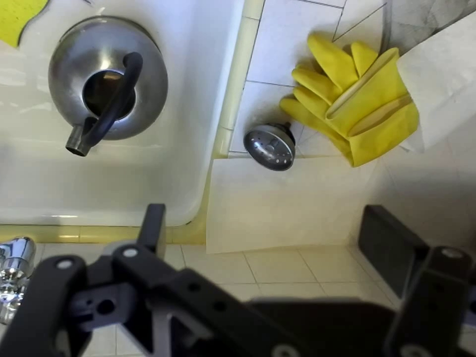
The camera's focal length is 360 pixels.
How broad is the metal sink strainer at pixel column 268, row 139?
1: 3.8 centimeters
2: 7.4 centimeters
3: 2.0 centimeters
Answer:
2
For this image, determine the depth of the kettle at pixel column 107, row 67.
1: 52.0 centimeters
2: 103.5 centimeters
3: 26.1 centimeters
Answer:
1
